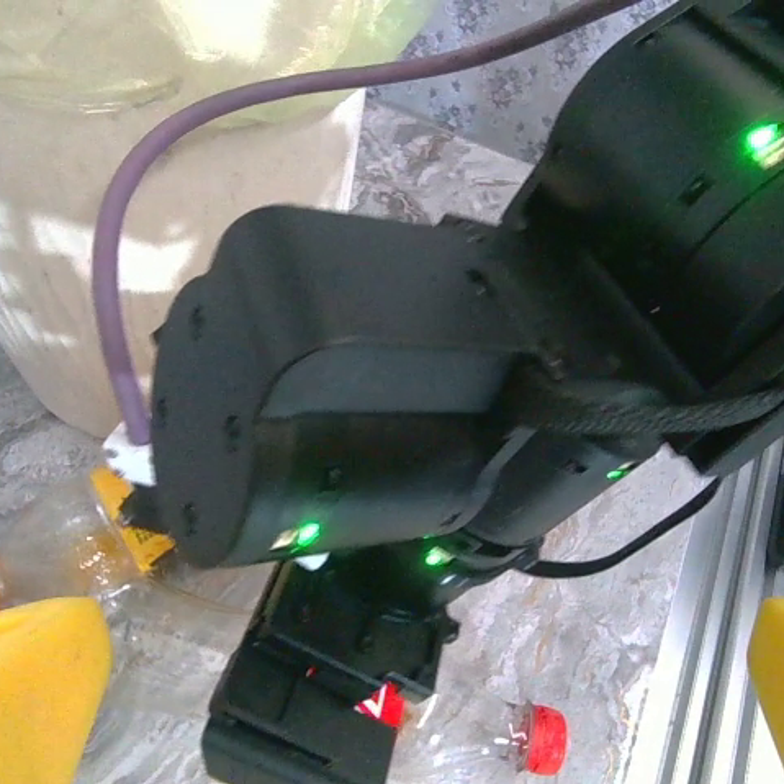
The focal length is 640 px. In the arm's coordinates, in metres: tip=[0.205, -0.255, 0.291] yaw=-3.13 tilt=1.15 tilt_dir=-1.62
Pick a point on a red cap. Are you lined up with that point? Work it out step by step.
Red cap: pixel (547, 748)
Spot straight below the gripper: below the picture
Error right in the picture ≈ 0.086 m
Error up in the picture ≈ 0.032 m
Picture right, in the arm's axes = (cos(yaw), sin(yaw)) = (cos(-3.13), sin(-3.13)) = (-1.000, -0.012)
Picture up, in the arm's axes = (-sin(yaw), cos(yaw)) = (0.012, -1.000)
Move = error right * picture right + error up * picture up = 0.086 * (-1.000, -0.012) + 0.032 * (0.012, -1.000) = (-0.086, -0.033) m
New position = tip + move = (0.205, -0.255) + (-0.086, -0.033) = (0.119, -0.288) m
Distance to move = sqrt((-0.086)^2 + (-0.033)^2) = 0.092 m
Lined up (within 0.02 m)? 0.092 >= 0.02, so no
